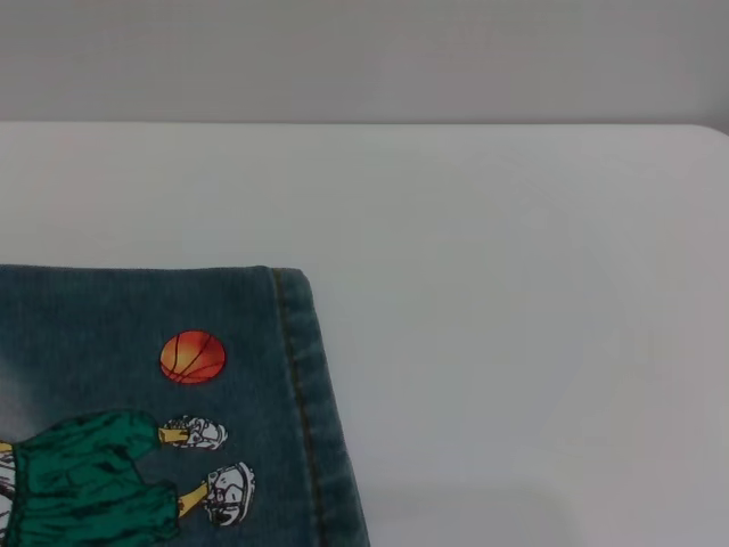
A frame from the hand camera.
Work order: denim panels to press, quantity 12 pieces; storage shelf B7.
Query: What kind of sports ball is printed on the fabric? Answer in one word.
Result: Basketball
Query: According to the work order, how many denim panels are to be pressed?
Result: The work order lists 12 pieces to be pressed.
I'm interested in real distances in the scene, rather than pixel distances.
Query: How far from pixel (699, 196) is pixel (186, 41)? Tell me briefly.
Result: About 32.2 cm.
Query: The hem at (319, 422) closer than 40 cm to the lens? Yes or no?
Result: yes
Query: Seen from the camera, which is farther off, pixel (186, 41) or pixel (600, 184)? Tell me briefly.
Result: Farther: pixel (600, 184)
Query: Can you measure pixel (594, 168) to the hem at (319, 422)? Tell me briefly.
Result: I get 25.9 cm.
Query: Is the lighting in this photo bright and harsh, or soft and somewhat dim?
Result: The lighting is soft and somewhat dim.
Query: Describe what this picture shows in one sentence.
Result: A piece of blue denim printed with a cartoon figure in green shorts and a basketball lies on a plain white surface.
